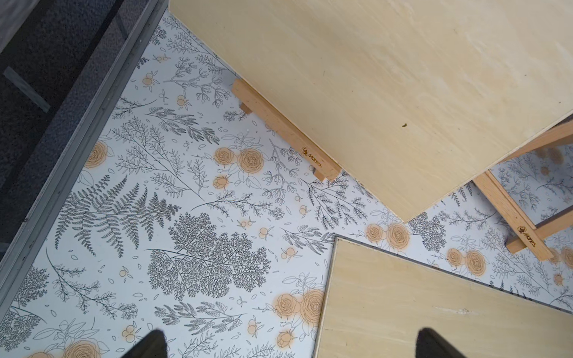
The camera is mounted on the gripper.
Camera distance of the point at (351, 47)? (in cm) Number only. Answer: 28.7
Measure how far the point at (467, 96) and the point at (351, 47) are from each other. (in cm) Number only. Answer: 12.7
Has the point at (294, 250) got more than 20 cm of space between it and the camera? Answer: yes
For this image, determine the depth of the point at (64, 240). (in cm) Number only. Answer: 31.4
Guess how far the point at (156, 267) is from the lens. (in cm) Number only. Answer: 32.5
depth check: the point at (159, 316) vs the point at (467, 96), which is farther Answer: point at (159, 316)
